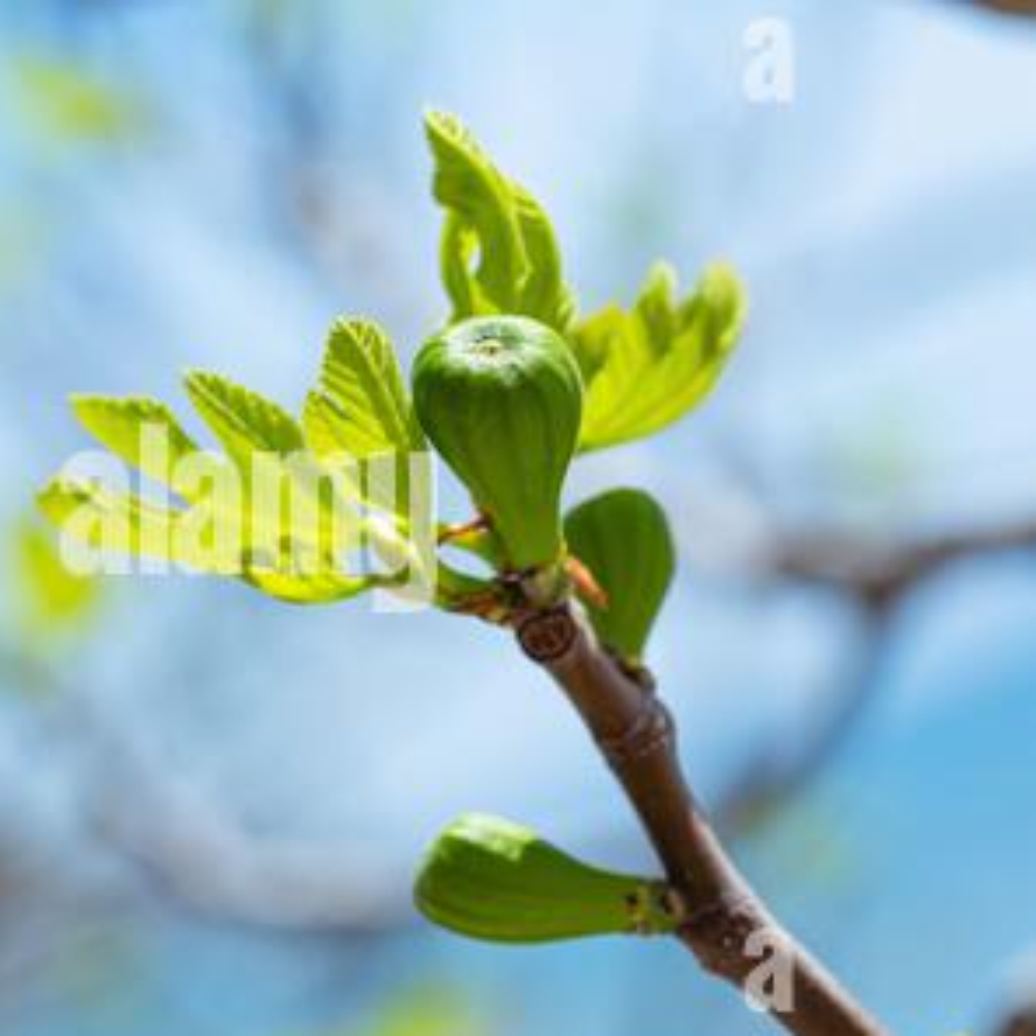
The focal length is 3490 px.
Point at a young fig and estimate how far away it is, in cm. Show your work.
Location: (530, 887)
Opposite edges: (421, 869), (673, 915)
Apparent size = √((673 - 421)² + (915 - 869)²) = 256 px
Real size ≈ 3.0 cm
Distance from the camera = focal length × real size / apparent size = 3490 × 3.0 / 256 = 40.9 cm
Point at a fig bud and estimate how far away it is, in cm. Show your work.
Location: (505, 425)
Opposite edges: (477, 320), (540, 565)
Apparent size = √((540 - 477)² + (565 - 320)²) = 253 px
Real size ≈ 2.7 cm
Distance from the camera = focal length × real size / apparent size = 3490 × 2.7 / 253 = 37.2 cm
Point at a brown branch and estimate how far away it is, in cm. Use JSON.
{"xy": [687, 831], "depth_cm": 40.2}
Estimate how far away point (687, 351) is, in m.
0.417
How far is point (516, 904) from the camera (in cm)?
41.5
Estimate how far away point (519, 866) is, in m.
0.416
